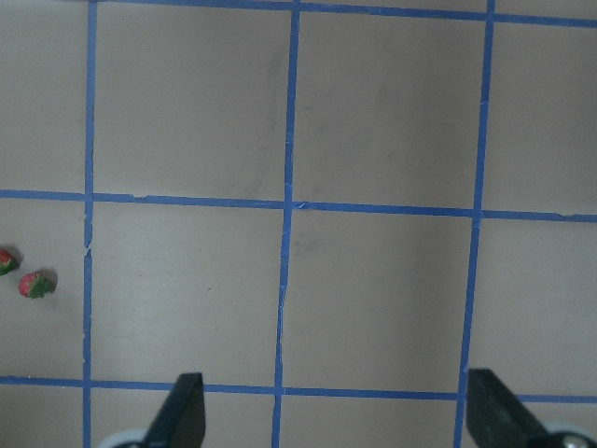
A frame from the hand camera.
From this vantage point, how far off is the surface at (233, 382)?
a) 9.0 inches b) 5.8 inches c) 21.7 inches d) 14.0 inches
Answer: c)
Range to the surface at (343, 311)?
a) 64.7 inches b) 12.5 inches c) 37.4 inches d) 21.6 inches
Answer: d)
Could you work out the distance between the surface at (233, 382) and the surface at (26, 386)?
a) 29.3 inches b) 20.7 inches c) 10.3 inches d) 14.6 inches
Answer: c)
